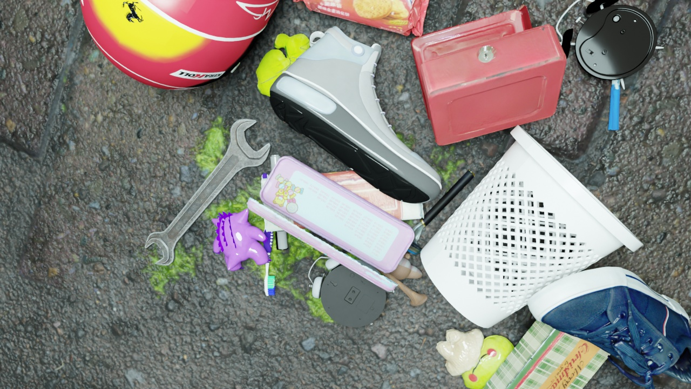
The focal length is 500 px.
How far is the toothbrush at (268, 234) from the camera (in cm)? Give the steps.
Edge pixels: (266, 174), (269, 296)
Physical span parallel to the image plane ≈ 18.2 cm
Span in the image = sqrt((269 - 266)^2 + (296 - 174)^2) = 122 px
Depth = focal length * physical span / span in the image = 500 * 18.2 / 122 = 74.6 cm
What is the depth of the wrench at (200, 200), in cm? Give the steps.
Edge pixels: (256, 122), (159, 249)
Physical span parallel to the image plane ≈ 24.0 cm
Span in the image = sqrt((256 - 159)^2 + (249 - 122)^2) = 160 px
Depth = focal length * physical span / span in the image = 500 * 24.0 / 160 = 75.0 cm
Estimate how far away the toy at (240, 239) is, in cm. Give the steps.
Edge pixels: (238, 212), (238, 269)
Physical span parallel to the image plane ≈ 8.3 cm
Span in the image = 269 - 212 = 57 px
Depth = focal length * physical span / span in the image = 500 * 8.3 / 57 = 72.8 cm
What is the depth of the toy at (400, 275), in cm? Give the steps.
Edge pixels: (397, 265), (427, 298)
Physical span parallel to the image plane ≈ 6.3 cm
Span in the image = sqrt((427 - 397)^2 + (298 - 265)^2) = 45 px
Depth = focal length * physical span / span in the image = 500 * 6.3 / 45 = 70.0 cm
